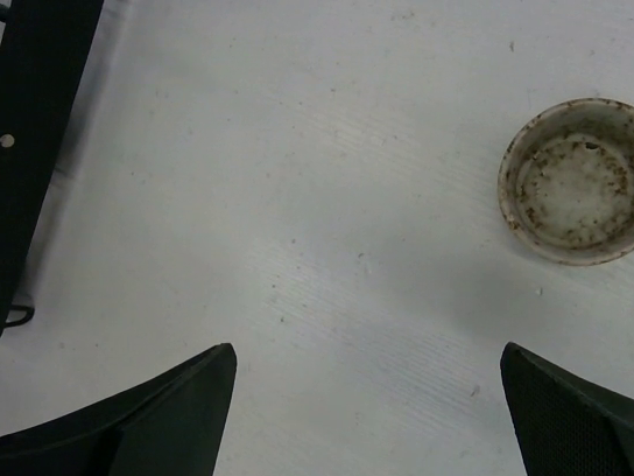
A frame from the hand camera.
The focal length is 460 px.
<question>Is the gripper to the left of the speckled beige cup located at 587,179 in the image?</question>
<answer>Yes</answer>
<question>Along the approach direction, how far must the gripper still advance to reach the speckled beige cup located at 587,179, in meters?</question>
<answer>0.104 m</answer>
